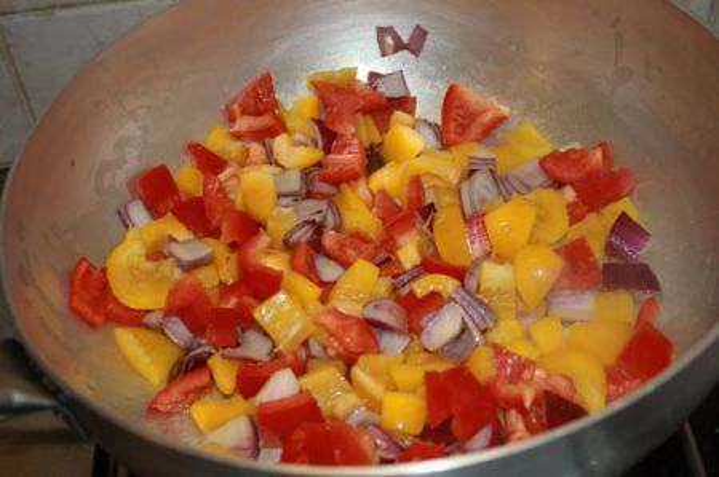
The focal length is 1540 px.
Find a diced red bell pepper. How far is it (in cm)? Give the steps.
Position in the image: (88, 292)
Endpoints: (83, 259), (95, 327)
Span in the image = sqrt((95 - 83)^2 + (327 - 259)^2) = 69 px
True span ≈ 3.0 cm
Depth = focal length * true span / span in the image = 1540 * 3.0 / 69 = 67.0 cm
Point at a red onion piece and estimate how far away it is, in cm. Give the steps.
Position in the image: (630, 278)
Endpoints: (603, 273), (659, 283)
Span in the image = sqrt((659 - 603)^2 + (283 - 273)^2) = 57 px
True span ≈ 2.5 cm
Depth = focal length * true span / span in the image = 1540 * 2.5 / 57 = 67.5 cm
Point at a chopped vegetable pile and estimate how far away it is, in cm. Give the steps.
Position in the image: (377, 279)
Endpoints: (71, 275), (655, 279)
Span in the image = sqrt((655 - 71)^2 + (279 - 275)^2) = 584 px
True span ≈ 25.4 cm
Depth = focal length * true span / span in the image = 1540 * 25.4 / 584 = 67.0 cm
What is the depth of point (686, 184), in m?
0.692
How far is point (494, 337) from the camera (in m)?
0.645
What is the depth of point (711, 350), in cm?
55.1
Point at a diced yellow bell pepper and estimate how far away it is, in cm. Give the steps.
Position in the image: (139, 275)
Endpoints: (120, 244), (158, 307)
Span in the image = sqrt((158 - 120)^2 + (307 - 244)^2) = 74 px
True span ≈ 3.2 cm
Depth = focal length * true span / span in the image = 1540 * 3.2 / 74 = 66.6 cm
